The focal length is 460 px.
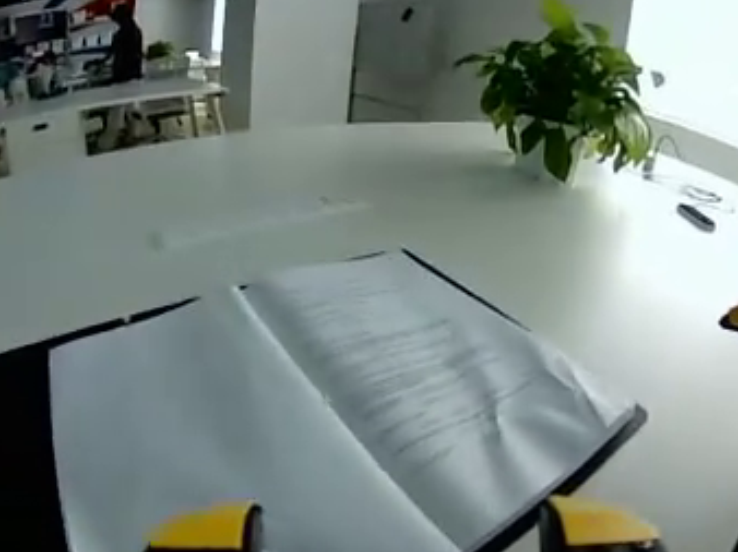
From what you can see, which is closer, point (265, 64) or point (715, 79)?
point (715, 79)

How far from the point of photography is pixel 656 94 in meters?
1.914

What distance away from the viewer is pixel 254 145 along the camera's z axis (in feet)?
3.148

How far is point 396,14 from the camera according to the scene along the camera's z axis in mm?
3094

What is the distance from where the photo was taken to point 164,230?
21.18 inches

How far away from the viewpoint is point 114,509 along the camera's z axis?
0.204 metres

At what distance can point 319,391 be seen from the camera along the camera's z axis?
0.963ft

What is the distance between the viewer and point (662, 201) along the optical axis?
0.881m

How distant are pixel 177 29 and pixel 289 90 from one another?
4.426m

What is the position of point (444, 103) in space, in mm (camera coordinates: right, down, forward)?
(529, -1254, 3140)

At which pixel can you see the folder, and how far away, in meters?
(306, 406), 0.282 meters

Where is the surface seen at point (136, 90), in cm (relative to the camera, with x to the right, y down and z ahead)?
(-141.2, -112.2, 236.3)

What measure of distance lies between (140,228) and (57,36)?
480.9 cm

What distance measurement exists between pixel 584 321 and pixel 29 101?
3355mm

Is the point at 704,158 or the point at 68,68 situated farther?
the point at 68,68

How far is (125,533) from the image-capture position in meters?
0.191

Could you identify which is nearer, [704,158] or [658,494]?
[658,494]

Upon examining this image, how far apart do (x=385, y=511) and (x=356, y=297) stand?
0.214 metres
